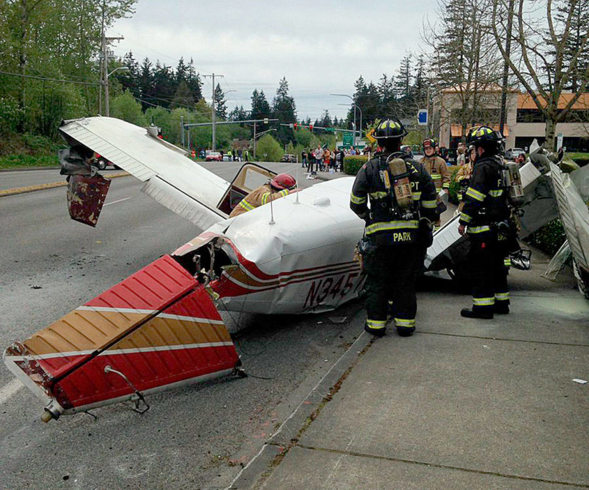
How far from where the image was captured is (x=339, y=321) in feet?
21.3

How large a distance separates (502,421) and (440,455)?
25.8 inches

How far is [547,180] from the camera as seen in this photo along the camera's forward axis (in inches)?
290

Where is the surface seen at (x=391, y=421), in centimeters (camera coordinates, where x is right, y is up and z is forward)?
(60, -110, 395)

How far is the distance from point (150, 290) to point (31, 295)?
12.0ft

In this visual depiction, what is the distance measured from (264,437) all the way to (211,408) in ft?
1.92

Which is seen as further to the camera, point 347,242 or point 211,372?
point 347,242

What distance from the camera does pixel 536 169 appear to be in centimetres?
729

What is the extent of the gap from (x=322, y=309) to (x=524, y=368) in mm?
2230

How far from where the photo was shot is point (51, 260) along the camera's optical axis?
30.9 ft

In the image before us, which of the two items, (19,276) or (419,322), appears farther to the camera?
(19,276)

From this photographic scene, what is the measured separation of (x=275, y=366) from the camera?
5.21 meters

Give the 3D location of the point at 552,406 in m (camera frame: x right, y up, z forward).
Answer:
(1.68, -1.05, 4.15)

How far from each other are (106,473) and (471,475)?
195 cm

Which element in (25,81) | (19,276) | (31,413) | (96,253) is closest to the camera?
(31,413)

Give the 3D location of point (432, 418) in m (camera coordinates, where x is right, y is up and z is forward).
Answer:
(0.86, -1.08, 3.97)

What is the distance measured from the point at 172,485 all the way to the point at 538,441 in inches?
81.6

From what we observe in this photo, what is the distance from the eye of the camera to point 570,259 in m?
8.26

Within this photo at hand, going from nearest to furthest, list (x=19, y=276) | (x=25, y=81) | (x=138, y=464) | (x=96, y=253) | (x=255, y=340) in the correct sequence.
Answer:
(x=138, y=464) → (x=255, y=340) → (x=19, y=276) → (x=96, y=253) → (x=25, y=81)

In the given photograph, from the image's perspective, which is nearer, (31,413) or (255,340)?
(31,413)

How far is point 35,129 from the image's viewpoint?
49.4m

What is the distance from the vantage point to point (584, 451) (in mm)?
3535

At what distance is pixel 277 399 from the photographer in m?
4.50
